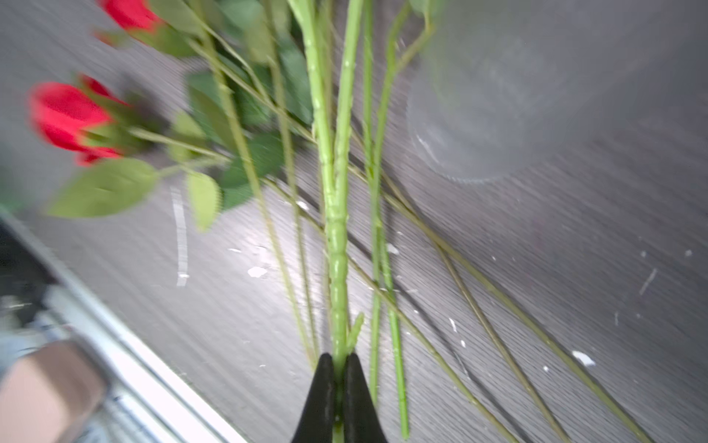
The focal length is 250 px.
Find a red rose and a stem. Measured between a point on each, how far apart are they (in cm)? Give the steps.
Red rose: at (65, 113), depth ~ 16.7 cm
Stem: at (225, 93), depth ~ 17.2 cm
Difference across the image ~ 10.7 cm
Depth difference = 17.2 - 16.7 = 0.5 cm
Total distance = sqrt(difference across the image**2 + depth difference**2) = sqrt(10.7**2 + 0.5**2) = 10.7 cm
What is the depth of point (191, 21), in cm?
15.0
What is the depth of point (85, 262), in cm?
23.2
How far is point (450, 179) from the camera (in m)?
0.167
